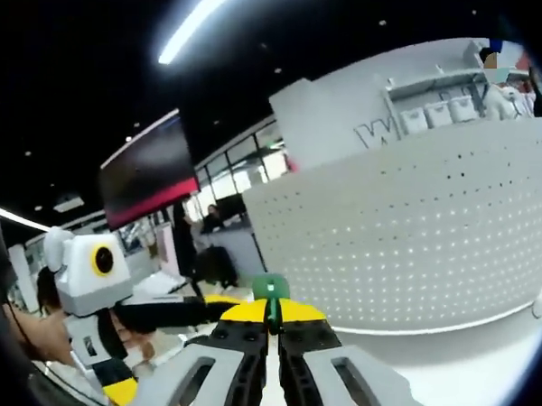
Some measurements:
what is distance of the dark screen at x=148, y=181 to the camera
0.65 meters
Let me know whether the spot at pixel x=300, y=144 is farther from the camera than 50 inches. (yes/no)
Yes
